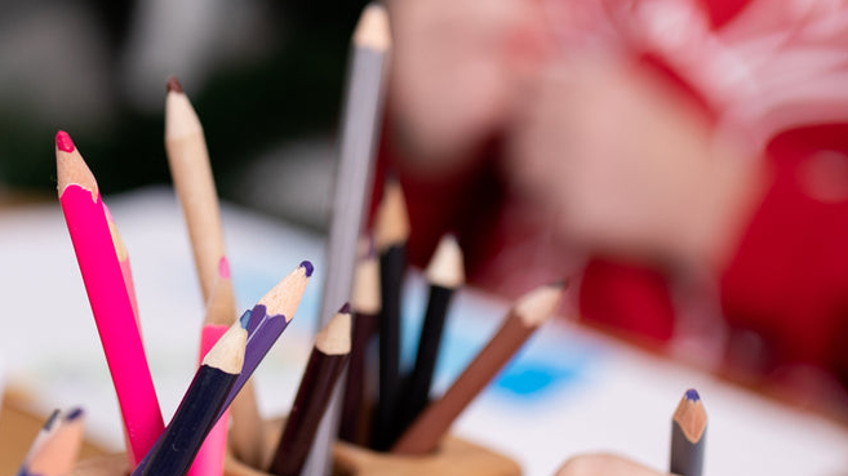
**Question:** How wide is the pink colored pencil at (107, 298), for grasping purposes, in cm? Reply in plain English.
**Answer:** Just about 0.8 centimeters.

**Question:** I'm about to grab the brown colored pencil at (207, 239). How wide is it, in cm? Reply in plain English.
**Answer:** Approximately 0.6 centimeters.

**Question:** Which one's further back, the pink colored pencil at (107, 298) or the black colored pencil at (391, 305)? Reply in plain English.
**Answer:** The black colored pencil lies farther out.

**Question:** Please tell me the depth of the colored pencil at (354, 192) as seen from the camera. In cm, please. Reply in plain English.
**Answer:** It's 36.2 centimeters away.

